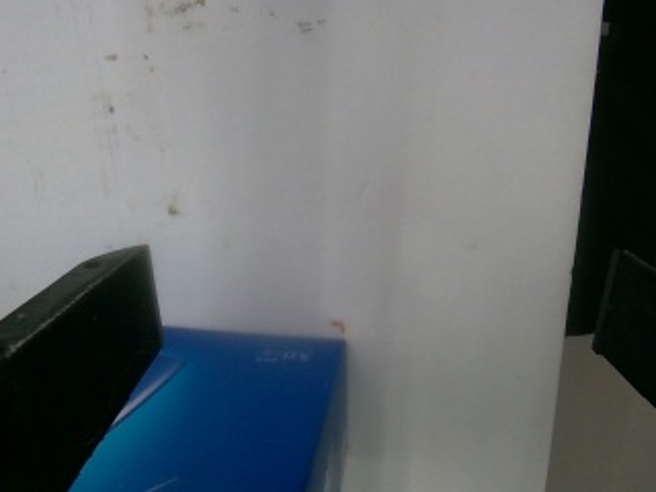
The distance from the camera to the spot at pixel (99,134) is 296 millimeters.
Measured from the camera, the spot at pixel (298,242) is 293 millimeters away.
In this image, the depth of the spot at pixel (251,263) is roughly 302 millimeters.
The camera's distance to the spot at pixel (244,203) is greater than its distance to the spot at pixel (329,411) by 59 millimeters.
Between the spot at pixel (244,203) and the spot at pixel (329,411), the distance is 140 millimeters.
The camera is separated from the spot at pixel (449,458) by 315 millimeters.
